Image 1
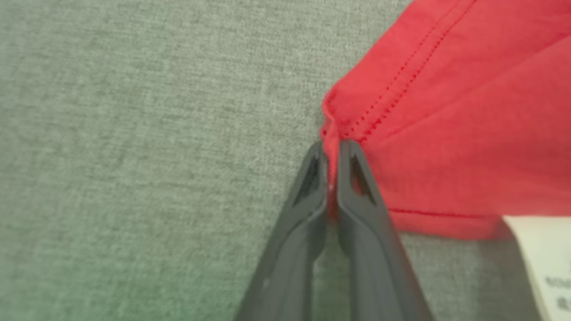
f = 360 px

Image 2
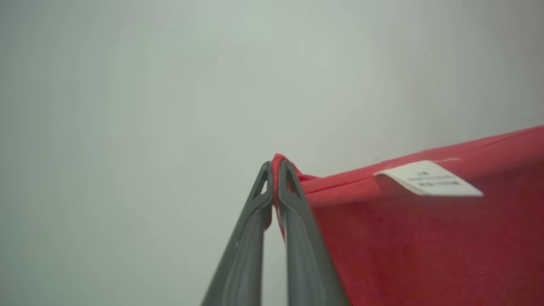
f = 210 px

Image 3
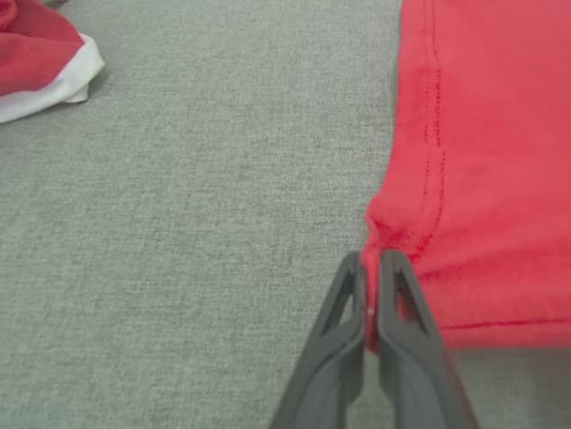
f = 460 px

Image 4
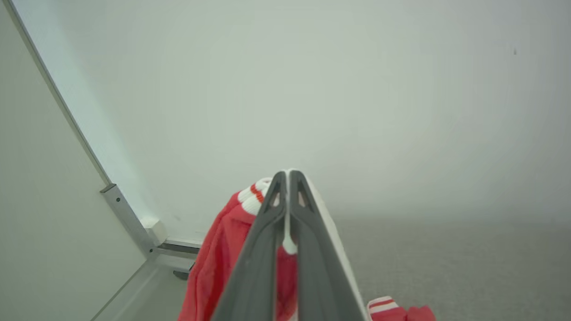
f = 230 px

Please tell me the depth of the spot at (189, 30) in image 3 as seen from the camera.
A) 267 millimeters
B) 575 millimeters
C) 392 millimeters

A

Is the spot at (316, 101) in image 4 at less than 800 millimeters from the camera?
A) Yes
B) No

A

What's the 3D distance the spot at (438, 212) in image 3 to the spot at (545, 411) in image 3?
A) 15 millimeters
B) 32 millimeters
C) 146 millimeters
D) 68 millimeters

D

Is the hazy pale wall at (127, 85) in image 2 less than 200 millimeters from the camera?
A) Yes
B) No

B

